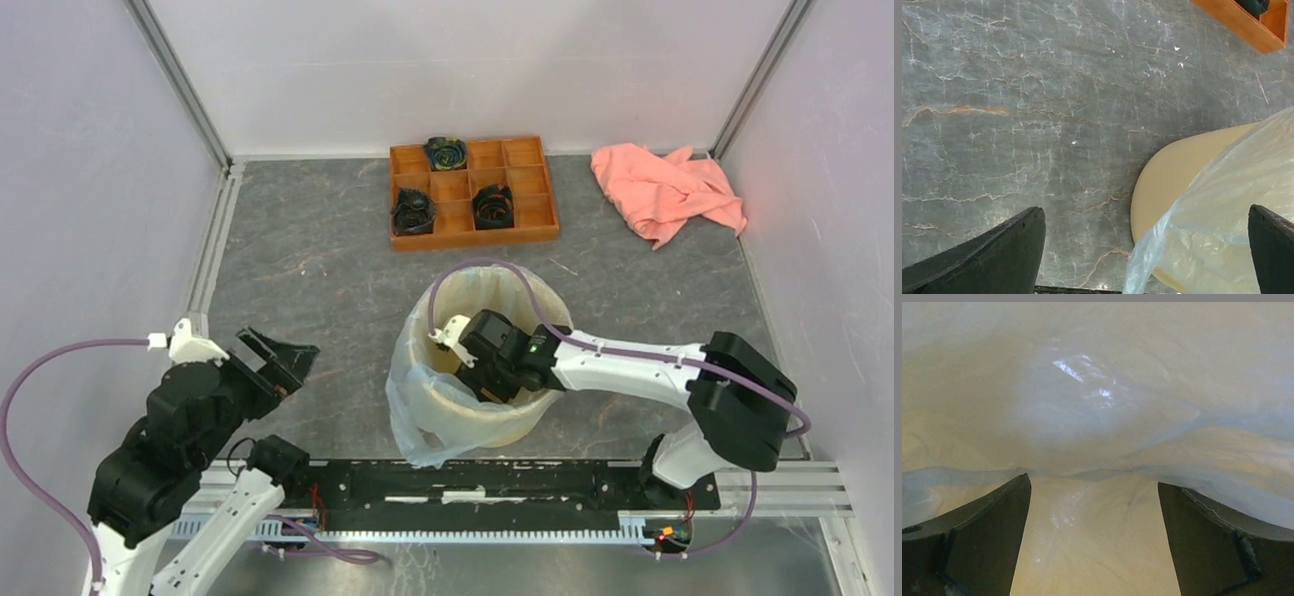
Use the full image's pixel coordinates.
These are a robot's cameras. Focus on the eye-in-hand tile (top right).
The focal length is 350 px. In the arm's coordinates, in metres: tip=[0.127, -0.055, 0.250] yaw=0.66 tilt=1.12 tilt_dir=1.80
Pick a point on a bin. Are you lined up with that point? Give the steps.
Bin: at (1166, 186)
Going straight down, the gripper lands at: (980, 205)
Error right in the image ≈ 0.183 m
Error up in the image ≈ 0.019 m
Image right, in the arm's axes = (cos(yaw), sin(yaw)) = (cos(0.66), sin(0.66)) = (0.790, 0.613)
Image up, in the arm's axes = (-sin(yaw), cos(yaw)) = (-0.613, 0.790)
Move = error right * image right + error up * image up = 0.183 * (0.790, 0.613) + 0.019 * (-0.613, 0.790) = (0.133, 0.127) m
Goal = tip + move = (0.127, -0.055) + (0.133, 0.127) = (0.260, 0.072) m
Distance to move = sqrt(0.133^2 + 0.127^2) = 0.184 m
Lined up (within 0.02 m)? 0.184 >= 0.02, so no
